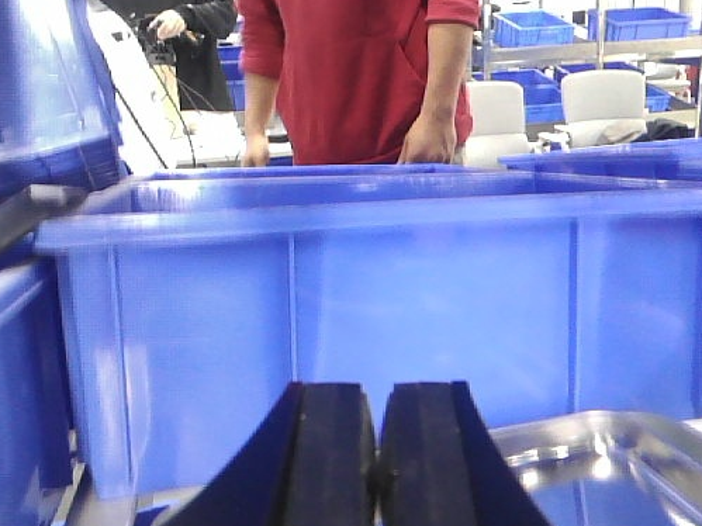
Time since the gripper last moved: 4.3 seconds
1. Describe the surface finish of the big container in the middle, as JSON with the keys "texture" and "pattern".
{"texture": "smooth and slightly shiny", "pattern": "plain with vertical ridges"}
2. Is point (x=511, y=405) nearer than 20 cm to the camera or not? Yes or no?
No.
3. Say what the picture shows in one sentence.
Dark gripper fingers point toward a large blue plastic bin, with a person in a red top standing behind it and more blue bins on shelves in the background.
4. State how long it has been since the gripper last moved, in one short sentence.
It has been 4.3 seconds since the gripper last moved.
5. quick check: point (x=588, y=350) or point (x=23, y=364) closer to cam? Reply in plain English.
Point (x=23, y=364) is in front.
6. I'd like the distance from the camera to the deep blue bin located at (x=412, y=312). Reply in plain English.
It's roughly 47.0 cm from the lens.
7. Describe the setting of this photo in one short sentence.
It is a bright indoor workspace with shelves and chairs in the background.
